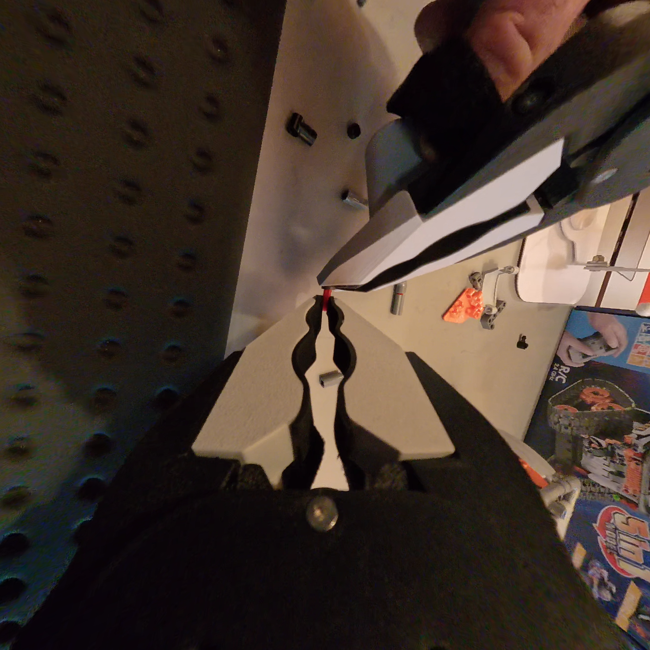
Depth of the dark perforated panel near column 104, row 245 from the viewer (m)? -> around 0.108 m
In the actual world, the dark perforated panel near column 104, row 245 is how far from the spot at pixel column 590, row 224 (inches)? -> around 18.2 in
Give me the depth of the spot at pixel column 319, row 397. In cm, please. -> around 19.7 cm
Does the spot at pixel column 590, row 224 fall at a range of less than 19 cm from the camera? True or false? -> false
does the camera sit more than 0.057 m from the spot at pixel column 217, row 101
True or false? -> true
